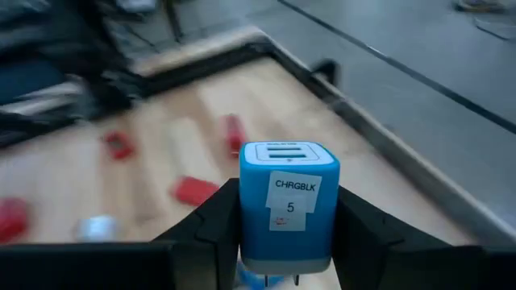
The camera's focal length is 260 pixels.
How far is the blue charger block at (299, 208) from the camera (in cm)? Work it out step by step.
Physical size ≈ 2.9 cm
Endpoints: (241, 208), (334, 208)
Apparent size = 334 − 241 = 93 px
Depth = focal length × physical size / apparent size = 260 × 2.9 / 93 = 8.1 cm
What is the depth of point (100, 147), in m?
0.478
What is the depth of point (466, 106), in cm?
175.4
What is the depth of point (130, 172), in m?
0.426
